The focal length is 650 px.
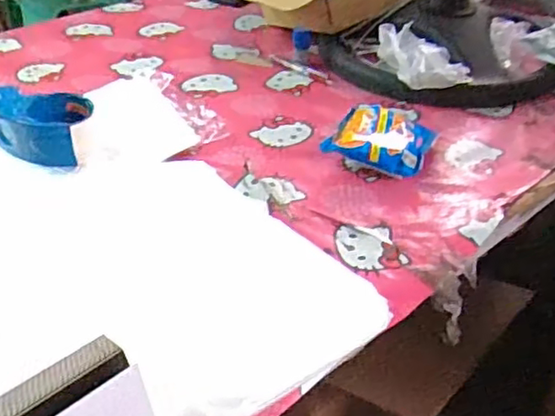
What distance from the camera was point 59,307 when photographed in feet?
1.920

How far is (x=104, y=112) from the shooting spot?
0.834 meters

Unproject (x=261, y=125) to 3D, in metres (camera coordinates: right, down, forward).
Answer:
(-0.021, -0.109, 0.859)

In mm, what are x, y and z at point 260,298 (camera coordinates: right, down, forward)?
(-15, 82, 589)

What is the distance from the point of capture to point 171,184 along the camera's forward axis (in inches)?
29.42

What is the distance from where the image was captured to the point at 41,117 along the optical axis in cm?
77.0

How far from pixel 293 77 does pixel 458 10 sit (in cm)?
28.0

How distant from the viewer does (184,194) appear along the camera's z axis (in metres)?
0.732

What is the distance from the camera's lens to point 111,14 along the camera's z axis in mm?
1192

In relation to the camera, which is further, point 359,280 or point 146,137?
point 146,137

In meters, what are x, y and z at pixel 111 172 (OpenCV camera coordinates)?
(-0.192, -0.042, 0.767)

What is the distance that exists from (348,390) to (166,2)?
31.52 inches

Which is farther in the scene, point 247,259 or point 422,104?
point 422,104

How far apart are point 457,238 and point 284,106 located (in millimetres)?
350

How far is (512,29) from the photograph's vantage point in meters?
0.967

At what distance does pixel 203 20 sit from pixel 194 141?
44.1 centimetres

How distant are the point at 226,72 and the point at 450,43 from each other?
0.339 metres

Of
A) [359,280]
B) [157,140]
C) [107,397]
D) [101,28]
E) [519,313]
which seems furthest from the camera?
[101,28]

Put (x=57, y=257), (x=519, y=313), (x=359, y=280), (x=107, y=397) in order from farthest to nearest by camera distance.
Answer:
(x=519, y=313)
(x=57, y=257)
(x=359, y=280)
(x=107, y=397)

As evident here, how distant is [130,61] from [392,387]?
0.676 metres

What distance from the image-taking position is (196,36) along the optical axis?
111.2cm

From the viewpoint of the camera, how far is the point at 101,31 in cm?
112.4

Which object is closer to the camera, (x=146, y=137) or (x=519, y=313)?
(x=146, y=137)
